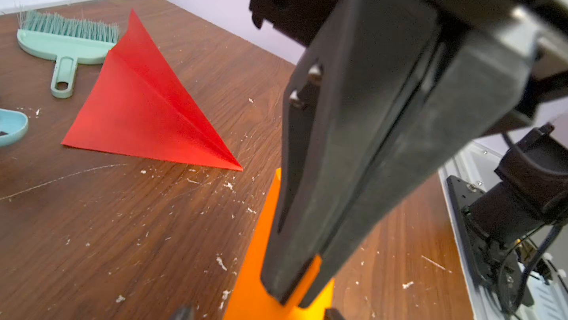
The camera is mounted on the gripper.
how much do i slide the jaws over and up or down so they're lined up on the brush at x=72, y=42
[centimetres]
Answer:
Left 25.1 cm, up 5.9 cm.
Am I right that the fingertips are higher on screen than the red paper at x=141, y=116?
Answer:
No.
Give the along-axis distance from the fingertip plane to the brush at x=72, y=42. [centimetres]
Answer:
33.5 cm.
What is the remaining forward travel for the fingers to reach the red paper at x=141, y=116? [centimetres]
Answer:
25.1 cm.
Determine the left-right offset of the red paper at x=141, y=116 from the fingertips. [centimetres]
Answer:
Left 13.8 cm.
